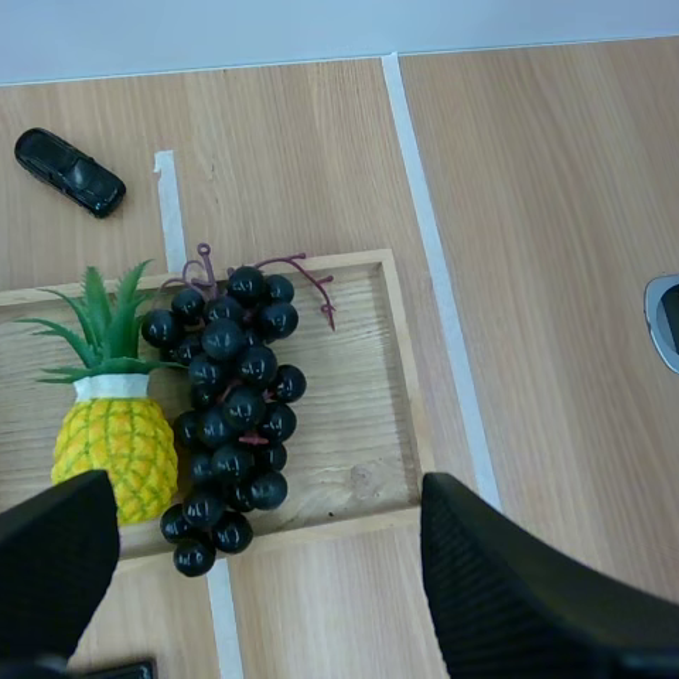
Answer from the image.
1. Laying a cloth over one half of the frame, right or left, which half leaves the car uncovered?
Right
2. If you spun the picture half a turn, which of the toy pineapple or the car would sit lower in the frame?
The car
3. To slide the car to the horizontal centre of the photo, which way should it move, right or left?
Right
